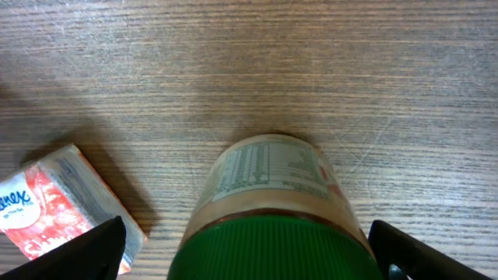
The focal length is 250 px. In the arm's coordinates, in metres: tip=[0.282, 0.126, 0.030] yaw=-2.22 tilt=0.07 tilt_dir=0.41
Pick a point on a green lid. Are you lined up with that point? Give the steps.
Green lid: pixel (274, 250)
Spot straight below the gripper: (251, 173)
Gap right in the picture ≈ 0.008 m
Gap up in the picture ≈ 0.020 m (measured in the arm's xy plane; from this camera angle, the point appears below the landing spot)
Picture right, in the arm's axes = (cos(yaw), sin(yaw)) = (cos(-2.22), sin(-2.22)) = (-0.605, -0.797)
Picture up, in the arm's axes = (-sin(yaw), cos(yaw)) = (0.797, -0.605)
Move = gap right × picture right + gap up × picture up = 0.008 × (-0.605, -0.797) + 0.020 × (0.797, -0.605) = (0.011, -0.018) m
Target = tip + move = (0.282, 0.126) + (0.011, -0.018) = (0.293, 0.108) m
Length of the move = √(0.011² + (-0.018)²) = 0.021 m
Lined up (within 0.02 m)? 0.021 ≥ 0.02, so no
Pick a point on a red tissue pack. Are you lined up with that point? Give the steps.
Red tissue pack: pixel (47, 210)
Spot straight below the gripper: (251, 173)
Gap right in the picture ≈ -0.099 m
Gap up in the picture ≈ -0.011 m
Picture right, in the arm's axes = (cos(yaw), sin(yaw)) = (cos(-2.22), sin(-2.22)) = (-0.605, -0.797)
Picture up, in the arm's axes = (-sin(yaw), cos(yaw)) = (0.797, -0.605)
Move = gap right × picture right + gap up × picture up = -0.099 × (-0.605, -0.797) + (-0.011) × (0.797, -0.605) = (0.051, 0.086) m
Target = tip + move = (0.282, 0.126) + (0.051, 0.086) = (0.333, 0.212) m
Length of the move = √(0.051² + 0.086²) = 0.100 m
Lined up (within 0.02 m)? 0.100 ≥ 0.02, so no
